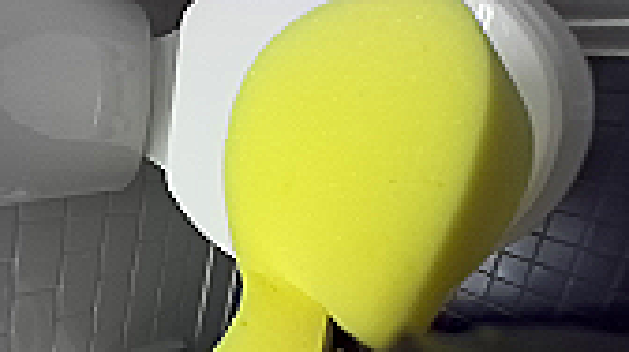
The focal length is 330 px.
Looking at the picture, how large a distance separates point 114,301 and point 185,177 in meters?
0.583

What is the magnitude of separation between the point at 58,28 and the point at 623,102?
88.4cm

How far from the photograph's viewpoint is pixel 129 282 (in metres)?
0.852

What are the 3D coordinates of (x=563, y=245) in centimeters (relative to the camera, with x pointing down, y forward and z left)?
(11.6, 57.0, -45.3)

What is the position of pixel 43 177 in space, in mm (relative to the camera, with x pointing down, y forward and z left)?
(-2, 502, 406)

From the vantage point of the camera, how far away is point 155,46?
1.908ft

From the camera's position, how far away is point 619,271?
20.70 inches

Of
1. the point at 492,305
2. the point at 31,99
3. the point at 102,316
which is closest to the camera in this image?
the point at 31,99

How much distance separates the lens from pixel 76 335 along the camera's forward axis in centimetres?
78.6

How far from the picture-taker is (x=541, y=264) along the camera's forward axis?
23.18 inches

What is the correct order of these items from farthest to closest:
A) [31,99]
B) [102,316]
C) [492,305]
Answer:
[102,316], [492,305], [31,99]

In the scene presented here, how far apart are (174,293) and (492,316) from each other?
0.822 meters

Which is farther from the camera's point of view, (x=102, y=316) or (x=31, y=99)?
(x=102, y=316)

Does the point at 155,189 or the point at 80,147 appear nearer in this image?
the point at 80,147

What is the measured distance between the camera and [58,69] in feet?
1.556

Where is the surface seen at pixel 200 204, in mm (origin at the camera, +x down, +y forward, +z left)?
(34, 442, 142)

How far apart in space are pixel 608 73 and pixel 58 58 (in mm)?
867

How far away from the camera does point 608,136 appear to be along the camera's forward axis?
53.8 centimetres

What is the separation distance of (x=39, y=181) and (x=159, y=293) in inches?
20.92

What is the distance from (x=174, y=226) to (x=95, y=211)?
0.676ft

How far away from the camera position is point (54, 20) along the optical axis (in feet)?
1.535

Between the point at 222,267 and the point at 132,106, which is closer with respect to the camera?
the point at 132,106

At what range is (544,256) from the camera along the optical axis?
1.923 feet
